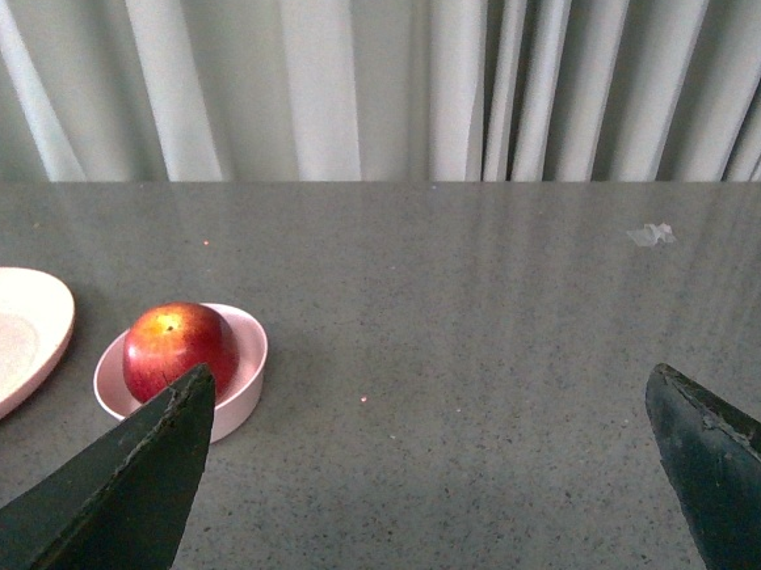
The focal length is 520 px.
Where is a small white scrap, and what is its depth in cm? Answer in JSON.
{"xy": [647, 236], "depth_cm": 60.7}
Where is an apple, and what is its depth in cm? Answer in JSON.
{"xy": [179, 334], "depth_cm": 34.9}
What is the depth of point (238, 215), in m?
0.655
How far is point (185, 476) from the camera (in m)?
0.087
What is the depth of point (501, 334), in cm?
46.2
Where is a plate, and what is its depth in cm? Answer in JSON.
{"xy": [21, 308], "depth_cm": 48.9}
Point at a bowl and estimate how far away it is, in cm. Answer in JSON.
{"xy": [239, 399], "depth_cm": 36.0}
